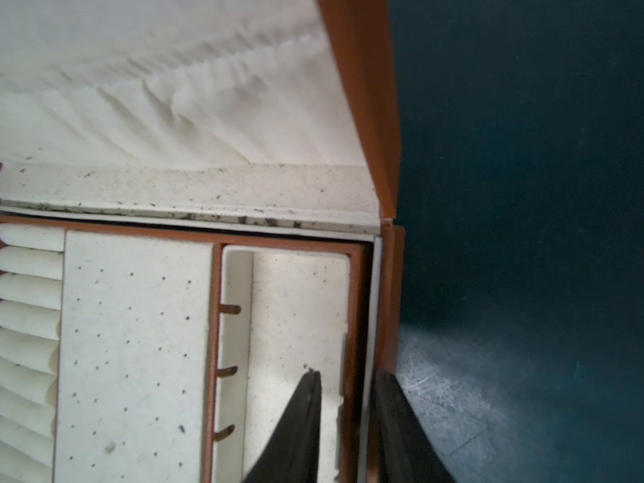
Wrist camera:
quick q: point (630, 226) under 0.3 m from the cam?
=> Yep
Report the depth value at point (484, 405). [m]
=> 0.136
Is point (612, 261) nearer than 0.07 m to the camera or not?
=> Nope
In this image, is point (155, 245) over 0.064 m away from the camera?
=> Yep
